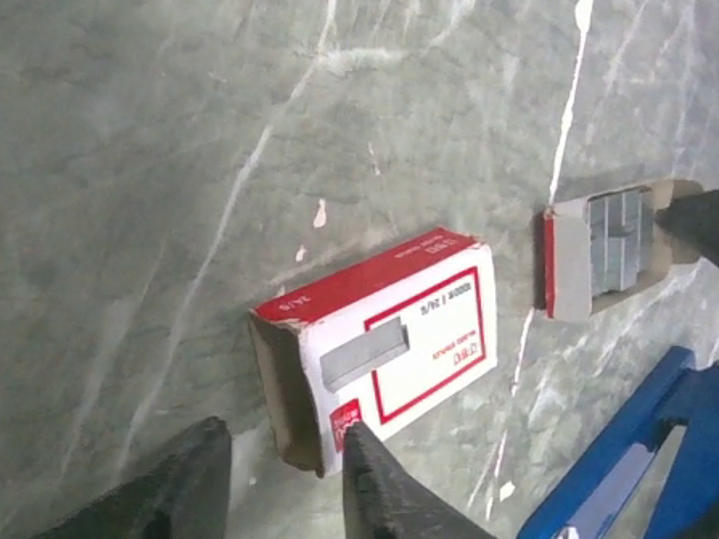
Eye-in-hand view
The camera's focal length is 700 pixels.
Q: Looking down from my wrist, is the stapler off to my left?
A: no
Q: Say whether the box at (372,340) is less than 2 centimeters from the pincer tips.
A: no
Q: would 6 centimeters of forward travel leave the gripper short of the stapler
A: yes
